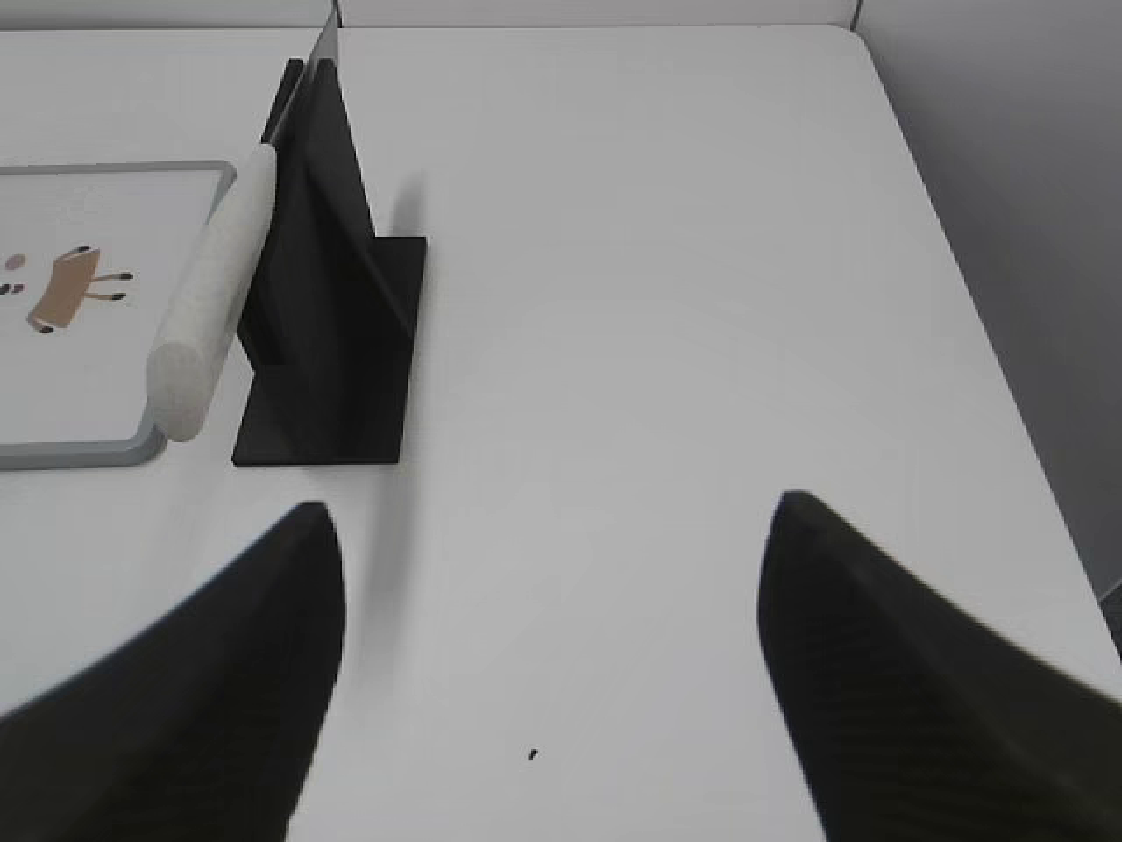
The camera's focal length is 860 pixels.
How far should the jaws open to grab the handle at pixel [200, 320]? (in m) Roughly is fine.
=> The handle at pixel [200, 320]: about 0.02 m.
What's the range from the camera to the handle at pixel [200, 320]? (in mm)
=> 266 mm.
